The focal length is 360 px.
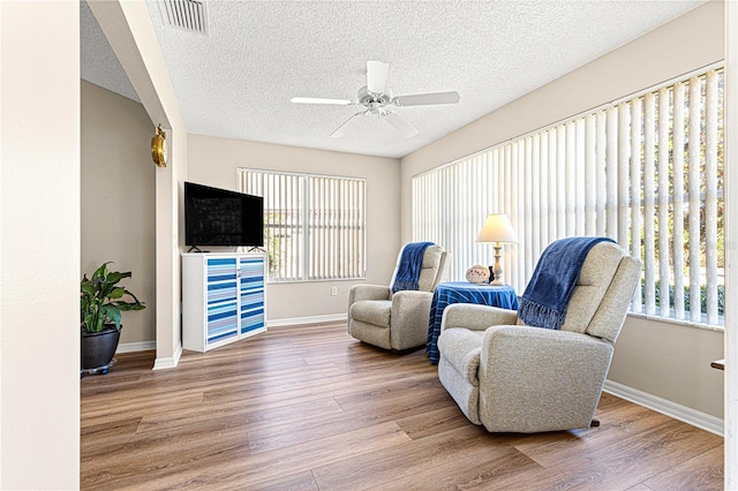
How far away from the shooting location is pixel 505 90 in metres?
3.12

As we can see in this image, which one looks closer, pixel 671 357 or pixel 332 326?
pixel 671 357

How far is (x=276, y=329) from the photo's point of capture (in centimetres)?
449

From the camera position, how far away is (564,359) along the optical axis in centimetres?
184

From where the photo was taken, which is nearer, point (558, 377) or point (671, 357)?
point (558, 377)

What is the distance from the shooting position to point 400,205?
557 cm

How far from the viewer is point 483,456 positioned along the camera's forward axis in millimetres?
1732

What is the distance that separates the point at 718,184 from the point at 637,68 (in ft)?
3.07

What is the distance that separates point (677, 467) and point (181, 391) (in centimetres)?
292

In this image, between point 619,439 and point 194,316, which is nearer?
point 619,439

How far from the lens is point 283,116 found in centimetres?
371

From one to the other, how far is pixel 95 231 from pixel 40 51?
3254 millimetres

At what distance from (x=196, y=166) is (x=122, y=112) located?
94 cm

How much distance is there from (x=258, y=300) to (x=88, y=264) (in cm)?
167

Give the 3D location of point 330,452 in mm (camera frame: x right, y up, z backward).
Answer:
(-193, -1033, -1780)

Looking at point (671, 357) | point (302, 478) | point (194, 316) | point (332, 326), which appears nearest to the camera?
point (302, 478)

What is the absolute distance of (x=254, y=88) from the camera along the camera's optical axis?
3072 millimetres

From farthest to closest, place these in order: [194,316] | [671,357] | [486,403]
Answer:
[194,316], [671,357], [486,403]

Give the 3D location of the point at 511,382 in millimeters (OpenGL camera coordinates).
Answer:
(731, -701, -1830)

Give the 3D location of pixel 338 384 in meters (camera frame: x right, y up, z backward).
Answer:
(-0.23, -1.04, -2.67)

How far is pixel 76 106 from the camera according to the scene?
105 centimetres

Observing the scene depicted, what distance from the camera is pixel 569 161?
9.48 ft

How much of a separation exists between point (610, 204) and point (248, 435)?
2.80 m
